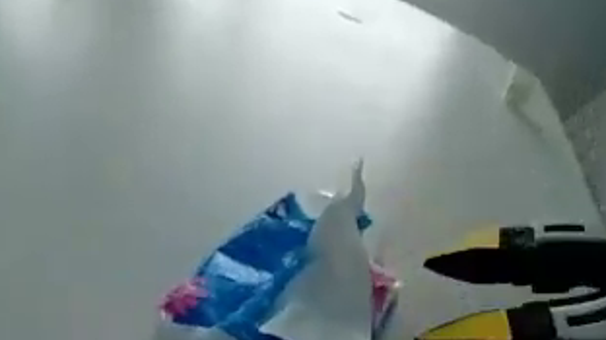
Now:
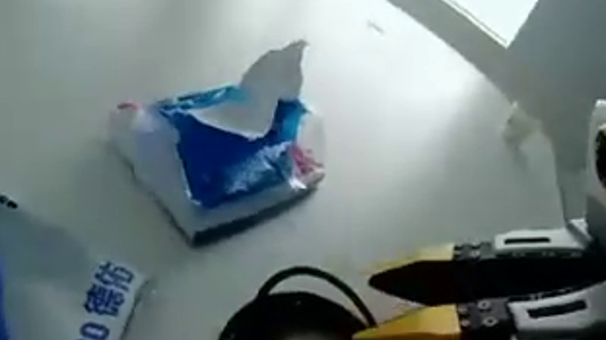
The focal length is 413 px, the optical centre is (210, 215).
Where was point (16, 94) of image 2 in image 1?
[20, 299]
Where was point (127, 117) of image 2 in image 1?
[174, 312]
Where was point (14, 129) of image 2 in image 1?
out of view
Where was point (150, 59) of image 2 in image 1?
[159, 185]
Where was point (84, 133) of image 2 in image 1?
[126, 339]
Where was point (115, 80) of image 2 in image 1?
[131, 238]
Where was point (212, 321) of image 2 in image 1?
out of view
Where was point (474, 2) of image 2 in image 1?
out of view
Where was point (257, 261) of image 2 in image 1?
out of view
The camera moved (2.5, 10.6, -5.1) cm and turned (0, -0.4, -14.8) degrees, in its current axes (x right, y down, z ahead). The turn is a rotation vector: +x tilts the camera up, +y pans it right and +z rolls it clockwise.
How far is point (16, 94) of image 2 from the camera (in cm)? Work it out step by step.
In image 1: (20, 299)
Lens distortion: too large to triangulate
Depth ≈ 26.4 cm
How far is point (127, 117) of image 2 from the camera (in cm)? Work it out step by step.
In image 1: (174, 312)
Lens distortion: small
With the camera's turn undone = (174, 312) rotated by (0, 0.4, 14.8) degrees = (153, 300)
Shift in y = 300 - 117 = 183 px
Pixels from centre = 300 - 215 = 85 px
Depth = (focal length × move down - pixels from centre × move ahead) / shift = (413 × 10.6 - 85 × (-5.1)) / 183 = (4377.8 - (-433.5)) / 183 = 4811.3 / 183 = 26.3 cm
